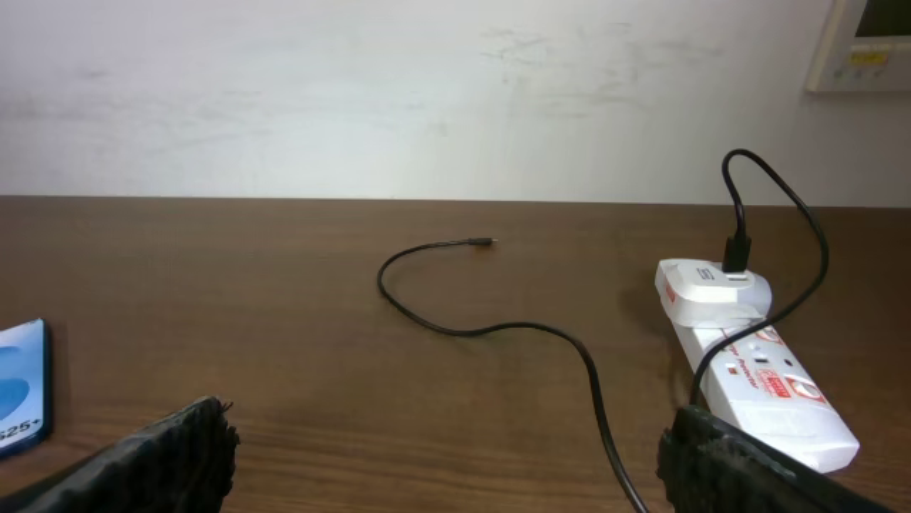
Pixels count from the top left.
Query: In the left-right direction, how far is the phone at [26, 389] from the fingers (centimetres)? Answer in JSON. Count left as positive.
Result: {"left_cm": 31.0}
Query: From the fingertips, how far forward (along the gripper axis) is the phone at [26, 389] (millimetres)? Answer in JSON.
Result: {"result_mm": 188}
